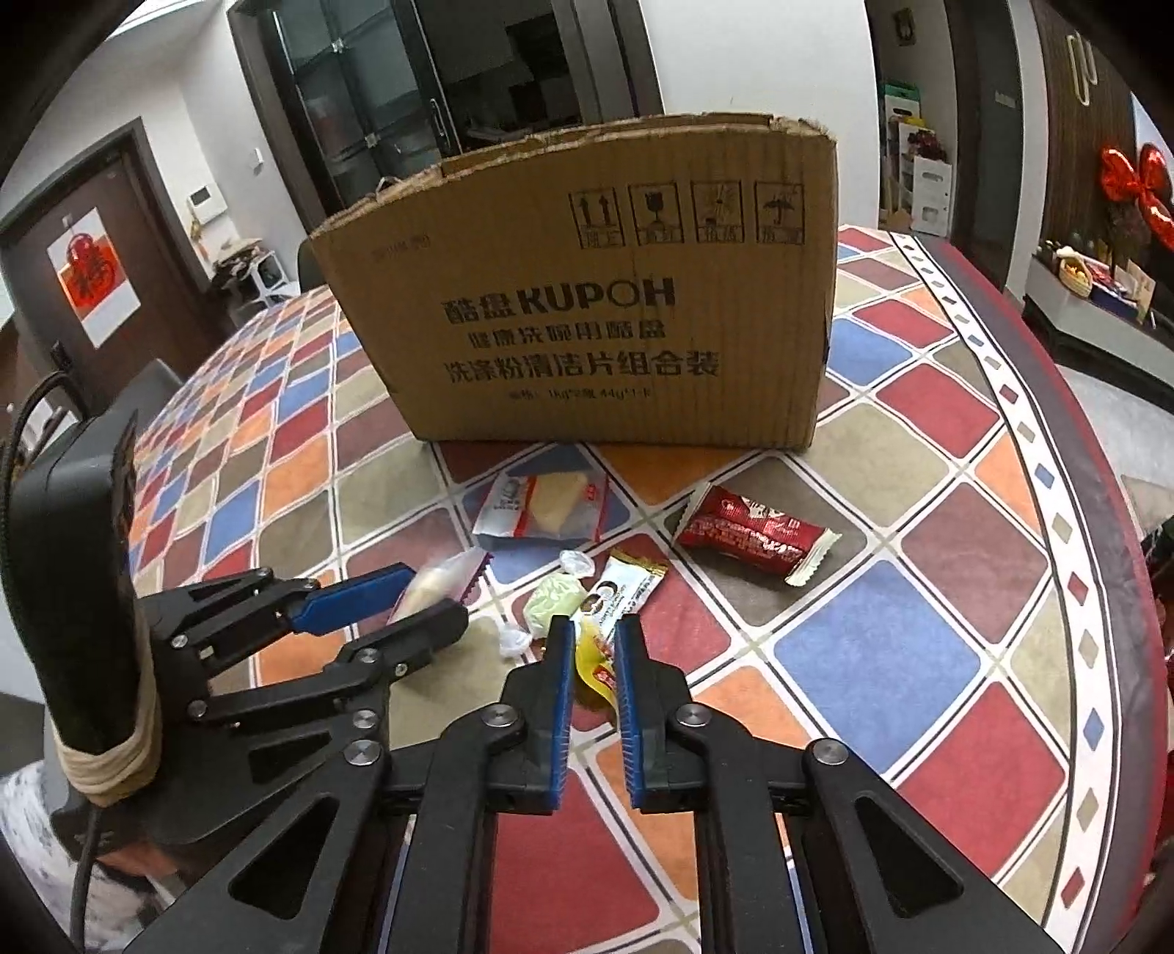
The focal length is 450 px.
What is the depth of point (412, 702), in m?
0.17
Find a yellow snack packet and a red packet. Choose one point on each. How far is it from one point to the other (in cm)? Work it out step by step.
Yellow snack packet: at (593, 665), depth ≈ 15.6 cm
Red packet: at (749, 533), depth ≈ 16.7 cm
Offset across the image ≈ 7.6 cm
Depth offset = 16.7 - 15.6 = 1.1 cm
Distance = sqrt(offset across the image^2 + depth offset^2) = sqrt(7.6^2 + 1.1^2) = 7.7 cm
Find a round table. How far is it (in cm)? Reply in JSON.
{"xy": [881, 646], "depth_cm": 14.1}
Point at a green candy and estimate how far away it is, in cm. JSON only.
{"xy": [555, 595], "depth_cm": 17.5}
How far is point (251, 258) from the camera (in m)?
1.42
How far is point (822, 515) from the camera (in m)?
0.18
